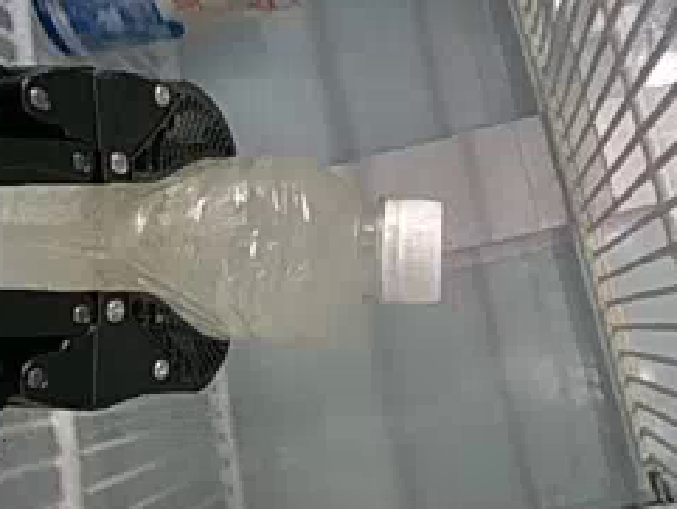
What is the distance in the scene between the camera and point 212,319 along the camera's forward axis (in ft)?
0.516

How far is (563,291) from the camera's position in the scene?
0.427 metres

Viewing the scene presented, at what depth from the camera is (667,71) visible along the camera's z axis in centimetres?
41.3

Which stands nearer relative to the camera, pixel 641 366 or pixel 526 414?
pixel 641 366

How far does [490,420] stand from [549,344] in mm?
69

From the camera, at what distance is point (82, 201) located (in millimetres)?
147

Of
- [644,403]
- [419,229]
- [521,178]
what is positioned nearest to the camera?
[419,229]

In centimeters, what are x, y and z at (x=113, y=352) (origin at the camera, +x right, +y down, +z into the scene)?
(-5.0, 2.2, 14.9)

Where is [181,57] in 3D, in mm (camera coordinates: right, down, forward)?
(-126, -161, 515)

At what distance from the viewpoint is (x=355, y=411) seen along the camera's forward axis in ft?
1.484

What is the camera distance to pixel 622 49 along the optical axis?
24.6cm

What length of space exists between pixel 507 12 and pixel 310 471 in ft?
1.237

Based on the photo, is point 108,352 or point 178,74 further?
point 178,74

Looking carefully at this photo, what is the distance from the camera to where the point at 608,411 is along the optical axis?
0.413m

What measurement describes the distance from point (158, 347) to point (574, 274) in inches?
13.52

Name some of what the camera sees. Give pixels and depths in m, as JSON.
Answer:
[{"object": "bottle", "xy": [271, 237], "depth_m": 0.155}]

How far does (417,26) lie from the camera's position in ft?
1.550

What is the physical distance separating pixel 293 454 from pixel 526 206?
24.5 centimetres
